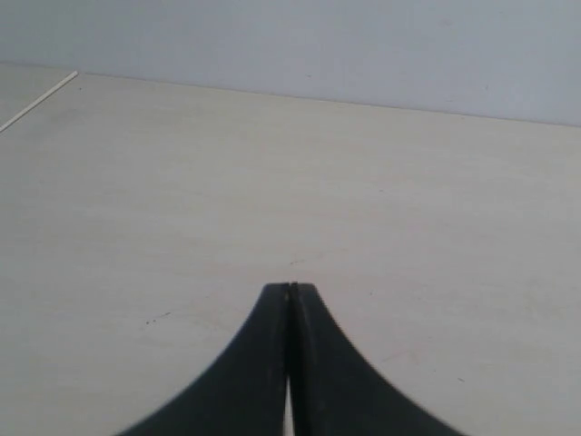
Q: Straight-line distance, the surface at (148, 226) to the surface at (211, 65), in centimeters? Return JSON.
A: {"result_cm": 33.2}
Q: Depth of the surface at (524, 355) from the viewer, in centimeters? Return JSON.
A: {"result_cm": 31.6}
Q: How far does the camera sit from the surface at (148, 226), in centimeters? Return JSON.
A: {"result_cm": 40.6}
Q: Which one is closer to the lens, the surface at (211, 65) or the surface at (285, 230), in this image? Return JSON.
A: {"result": "surface at (285, 230)"}
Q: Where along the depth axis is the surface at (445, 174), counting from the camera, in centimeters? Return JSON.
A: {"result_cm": 50.7}
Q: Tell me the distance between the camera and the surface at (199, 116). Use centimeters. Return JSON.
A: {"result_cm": 59.2}
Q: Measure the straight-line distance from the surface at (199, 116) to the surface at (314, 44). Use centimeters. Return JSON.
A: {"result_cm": 18.7}
